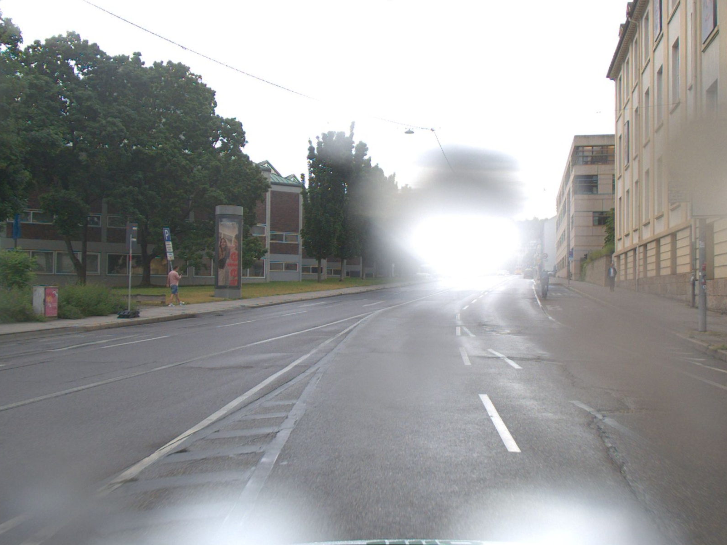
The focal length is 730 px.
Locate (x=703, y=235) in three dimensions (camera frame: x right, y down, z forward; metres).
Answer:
(12.89, -1.36, 27.41)

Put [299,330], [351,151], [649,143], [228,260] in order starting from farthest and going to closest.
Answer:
[351,151] → [649,143] → [228,260] → [299,330]

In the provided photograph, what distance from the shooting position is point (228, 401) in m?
8.78

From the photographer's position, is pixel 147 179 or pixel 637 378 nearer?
pixel 637 378

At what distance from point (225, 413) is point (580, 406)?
4025mm

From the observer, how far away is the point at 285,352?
46.8ft

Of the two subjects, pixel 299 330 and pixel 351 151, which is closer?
pixel 299 330

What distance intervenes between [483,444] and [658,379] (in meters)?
5.15

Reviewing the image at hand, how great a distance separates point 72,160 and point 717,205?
41.1 meters

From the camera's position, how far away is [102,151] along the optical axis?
5447cm

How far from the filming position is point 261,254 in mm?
55690

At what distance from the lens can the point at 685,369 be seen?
1158 centimetres

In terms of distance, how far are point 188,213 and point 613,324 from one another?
41.8 metres

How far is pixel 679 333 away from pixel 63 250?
1982 inches

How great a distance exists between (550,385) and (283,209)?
66.9 m

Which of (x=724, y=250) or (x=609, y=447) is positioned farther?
(x=724, y=250)

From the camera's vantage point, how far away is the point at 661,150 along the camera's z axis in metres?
40.1

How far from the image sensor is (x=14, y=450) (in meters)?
6.61

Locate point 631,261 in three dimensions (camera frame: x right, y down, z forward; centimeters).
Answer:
(1900, -72, 5140)

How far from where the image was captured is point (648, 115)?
150 feet

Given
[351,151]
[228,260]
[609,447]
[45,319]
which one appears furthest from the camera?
[351,151]

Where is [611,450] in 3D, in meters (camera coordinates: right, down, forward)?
(2.14, 1.46, 6.26)

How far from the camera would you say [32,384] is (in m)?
10.9
